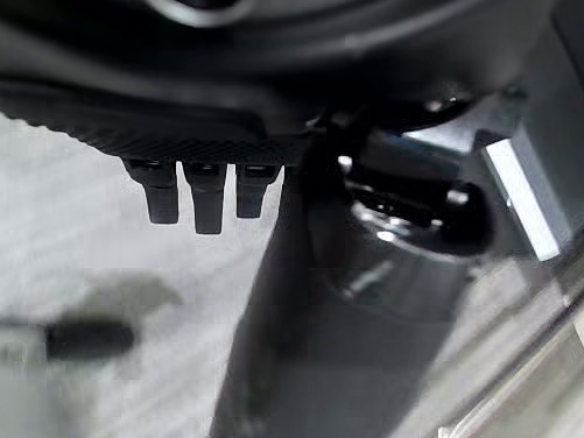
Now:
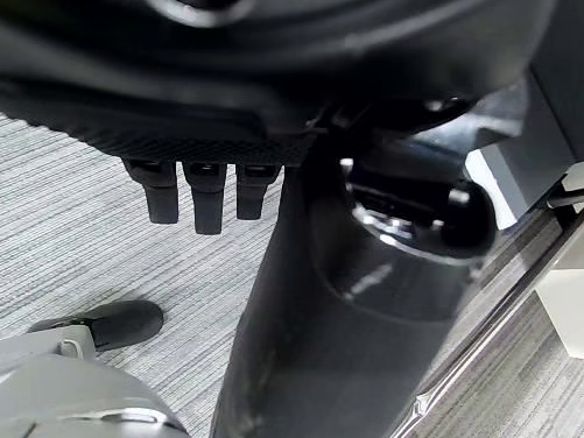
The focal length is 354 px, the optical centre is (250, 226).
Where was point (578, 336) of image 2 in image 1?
out of view
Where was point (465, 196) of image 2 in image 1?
on the gripper
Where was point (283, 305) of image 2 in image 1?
on the gripper
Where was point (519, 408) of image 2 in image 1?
out of view
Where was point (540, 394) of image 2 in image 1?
[568, 427]
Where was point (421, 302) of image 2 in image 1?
on the gripper
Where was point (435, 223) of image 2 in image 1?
on the gripper
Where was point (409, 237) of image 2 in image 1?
on the gripper
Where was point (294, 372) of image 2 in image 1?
on the gripper
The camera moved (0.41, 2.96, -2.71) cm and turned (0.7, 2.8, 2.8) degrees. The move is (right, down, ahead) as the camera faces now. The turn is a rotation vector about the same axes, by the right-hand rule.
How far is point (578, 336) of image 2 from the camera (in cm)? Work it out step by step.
Match in image 1: out of view, so can't triangulate
Depth ≈ 89.1 cm
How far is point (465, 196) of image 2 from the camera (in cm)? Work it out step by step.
Match in image 1: it moves with the camera, so can't triangulate
Depth ≈ 5.9 cm
